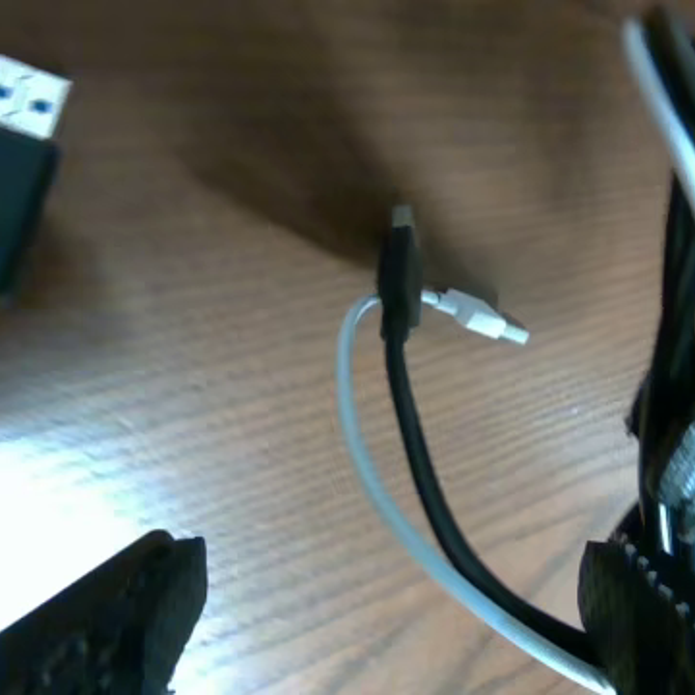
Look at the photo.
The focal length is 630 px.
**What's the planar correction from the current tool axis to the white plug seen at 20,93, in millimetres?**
Go 63 mm left and 65 mm up.

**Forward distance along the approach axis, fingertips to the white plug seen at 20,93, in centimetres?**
Roughly 4.3 cm.

